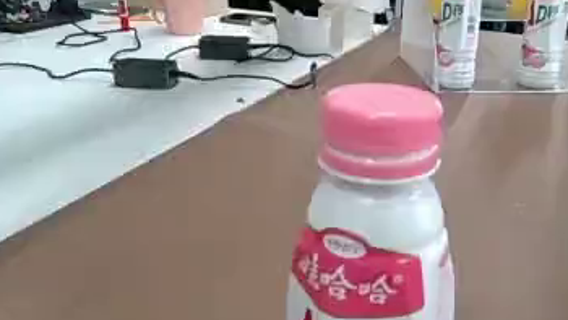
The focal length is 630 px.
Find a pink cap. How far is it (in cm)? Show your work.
Location: (382, 129)
Edges: (324, 130), (442, 134)
Size in pixels = √((442 − 324)² + (134 − 130)²) = 118 px
True size ≈ 3.8 cm
Depth = focal length × true size ÷ size in pixels = 630 × 3.8 ÷ 118 = 20.3 cm
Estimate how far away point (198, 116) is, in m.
0.81
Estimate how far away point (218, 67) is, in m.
1.04
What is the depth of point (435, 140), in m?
0.20
